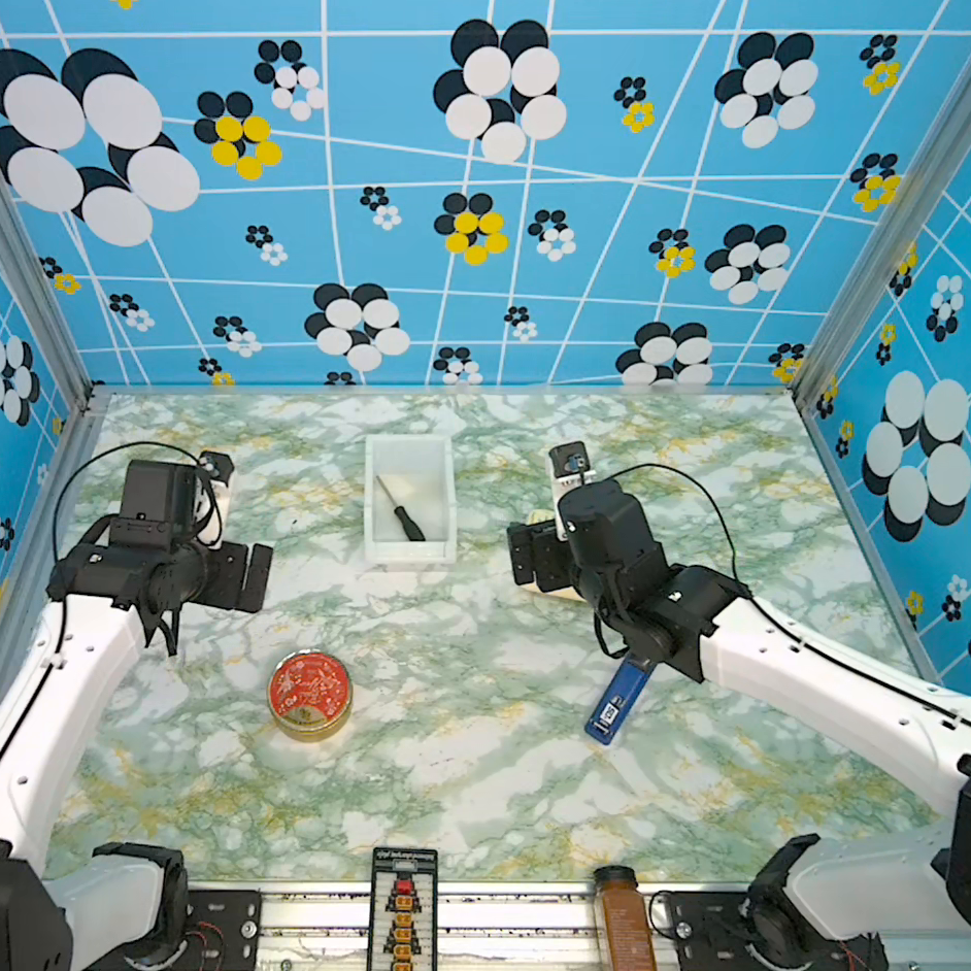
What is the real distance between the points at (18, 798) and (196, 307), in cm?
84.3
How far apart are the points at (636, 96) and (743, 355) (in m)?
0.49
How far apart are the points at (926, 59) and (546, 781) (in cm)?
92.3
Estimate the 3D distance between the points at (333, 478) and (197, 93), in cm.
53.2
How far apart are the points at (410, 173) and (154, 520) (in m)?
0.60
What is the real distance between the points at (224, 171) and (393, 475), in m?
0.47
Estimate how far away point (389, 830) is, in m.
0.81
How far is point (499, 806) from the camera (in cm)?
83.0
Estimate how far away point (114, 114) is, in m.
0.92
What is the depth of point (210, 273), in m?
1.11
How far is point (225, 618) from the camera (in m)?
0.97
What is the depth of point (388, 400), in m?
1.22
